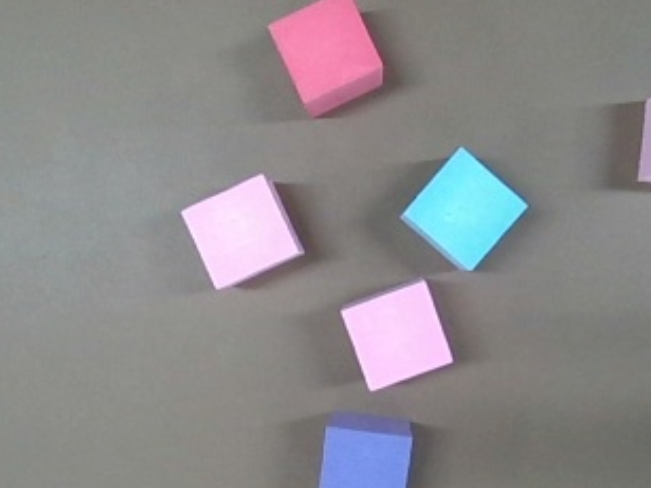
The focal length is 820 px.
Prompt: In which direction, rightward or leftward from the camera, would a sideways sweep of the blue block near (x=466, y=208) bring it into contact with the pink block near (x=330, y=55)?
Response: leftward

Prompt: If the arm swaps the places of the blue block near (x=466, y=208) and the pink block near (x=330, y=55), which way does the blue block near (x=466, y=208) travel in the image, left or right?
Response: left

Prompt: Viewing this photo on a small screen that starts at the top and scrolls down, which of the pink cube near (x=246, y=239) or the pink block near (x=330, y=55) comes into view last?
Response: the pink cube

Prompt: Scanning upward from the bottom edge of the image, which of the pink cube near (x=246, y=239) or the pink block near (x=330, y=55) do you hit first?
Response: the pink cube

